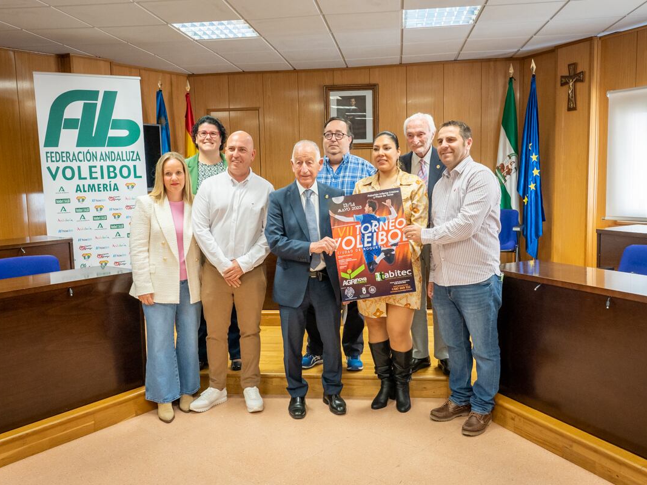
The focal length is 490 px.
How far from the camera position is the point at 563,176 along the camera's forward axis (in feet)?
18.8

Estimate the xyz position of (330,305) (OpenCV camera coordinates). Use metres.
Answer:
(0.04, 0.36, 2.77)

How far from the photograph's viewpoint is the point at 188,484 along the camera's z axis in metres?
2.23

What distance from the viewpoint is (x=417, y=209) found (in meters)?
2.61

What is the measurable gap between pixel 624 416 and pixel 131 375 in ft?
8.73

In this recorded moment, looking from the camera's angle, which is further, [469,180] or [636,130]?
[636,130]

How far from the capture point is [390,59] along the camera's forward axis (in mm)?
6271

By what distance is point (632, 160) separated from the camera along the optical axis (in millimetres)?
5185

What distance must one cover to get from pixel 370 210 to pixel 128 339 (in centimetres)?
168

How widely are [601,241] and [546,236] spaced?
1.89 m

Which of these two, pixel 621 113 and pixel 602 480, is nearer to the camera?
pixel 602 480

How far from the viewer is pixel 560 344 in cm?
238

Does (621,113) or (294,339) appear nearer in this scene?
(294,339)

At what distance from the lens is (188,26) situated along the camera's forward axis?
491cm

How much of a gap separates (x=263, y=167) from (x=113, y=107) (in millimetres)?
2391

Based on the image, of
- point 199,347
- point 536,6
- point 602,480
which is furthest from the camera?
point 536,6

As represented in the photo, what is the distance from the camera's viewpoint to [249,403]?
2936 mm

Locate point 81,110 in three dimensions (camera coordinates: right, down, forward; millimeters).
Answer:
(-2469, -1354, 5072)

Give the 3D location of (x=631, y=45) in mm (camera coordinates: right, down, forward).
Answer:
(3270, -2088, 5101)

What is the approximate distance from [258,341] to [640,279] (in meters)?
2.07

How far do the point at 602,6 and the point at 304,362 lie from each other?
4078 mm

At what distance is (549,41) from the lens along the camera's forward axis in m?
5.50

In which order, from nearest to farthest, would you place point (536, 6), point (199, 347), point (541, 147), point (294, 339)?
point (294, 339), point (199, 347), point (536, 6), point (541, 147)
